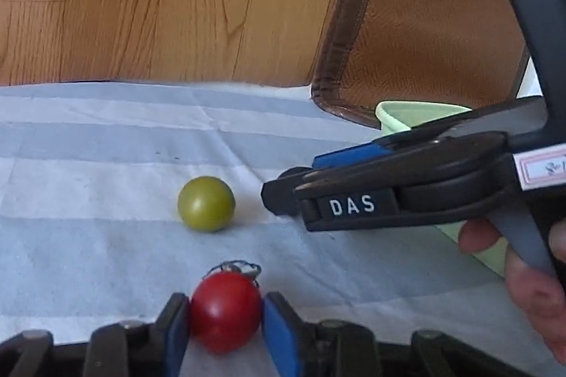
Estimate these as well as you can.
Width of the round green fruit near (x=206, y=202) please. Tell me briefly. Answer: 1.1 inches wide.
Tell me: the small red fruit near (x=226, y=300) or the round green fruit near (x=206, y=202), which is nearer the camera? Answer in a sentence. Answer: The small red fruit is the nearer one.
